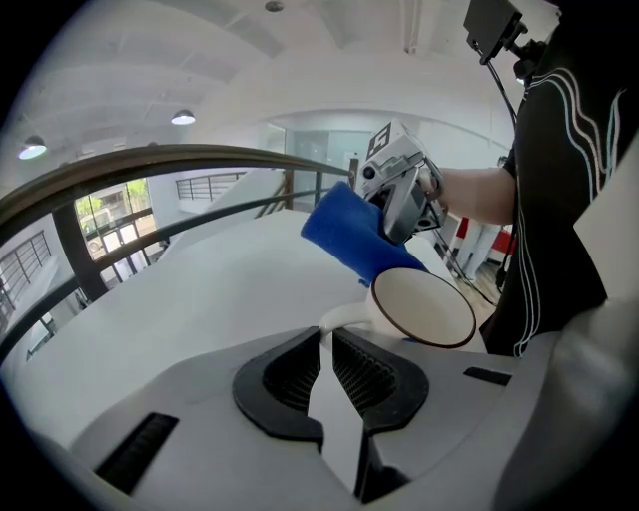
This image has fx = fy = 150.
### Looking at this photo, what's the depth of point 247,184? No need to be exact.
about 222 cm

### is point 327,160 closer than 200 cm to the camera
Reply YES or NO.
NO

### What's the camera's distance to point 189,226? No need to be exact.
about 39 cm

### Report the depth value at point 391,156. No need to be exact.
about 16 cm

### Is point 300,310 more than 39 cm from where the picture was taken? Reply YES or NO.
NO

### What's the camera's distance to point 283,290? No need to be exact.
about 24 cm

